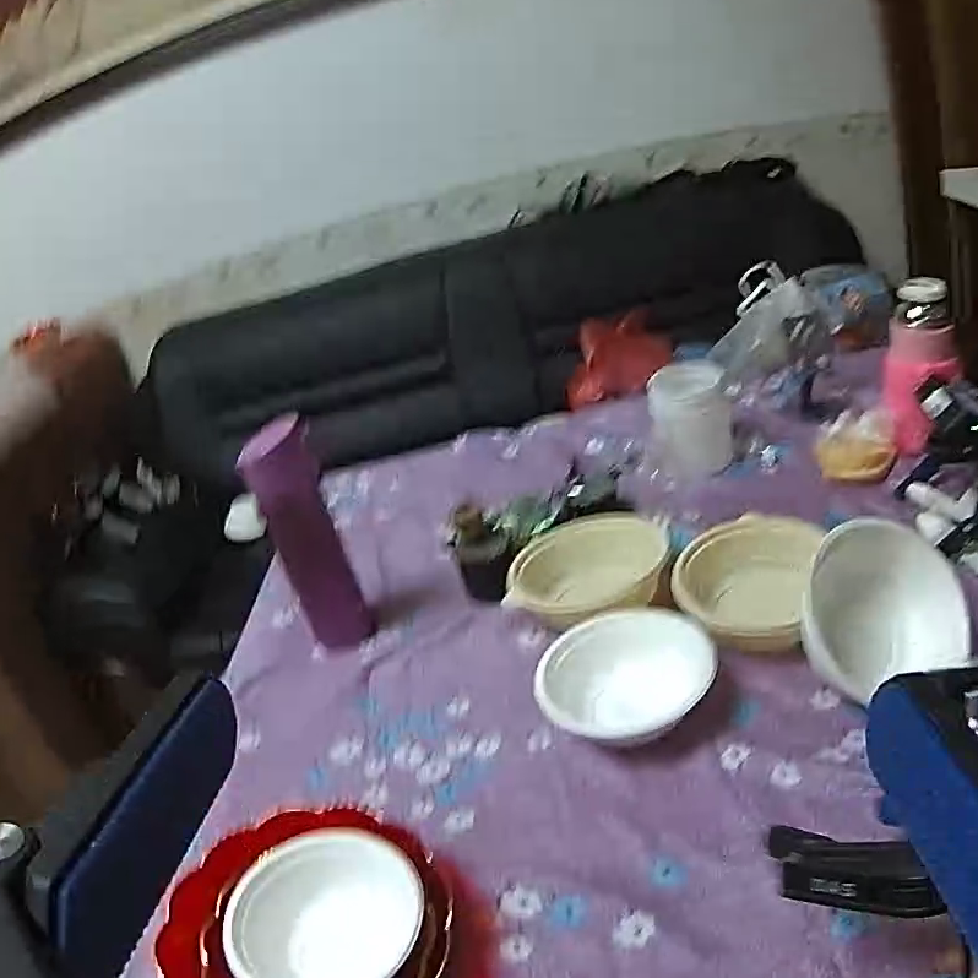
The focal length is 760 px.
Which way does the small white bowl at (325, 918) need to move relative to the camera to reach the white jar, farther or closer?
Farther.
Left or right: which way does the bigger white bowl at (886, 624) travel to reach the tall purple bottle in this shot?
Left.
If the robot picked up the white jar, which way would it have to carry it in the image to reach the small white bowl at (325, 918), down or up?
Down.
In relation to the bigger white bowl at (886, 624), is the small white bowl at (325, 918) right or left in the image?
Left.
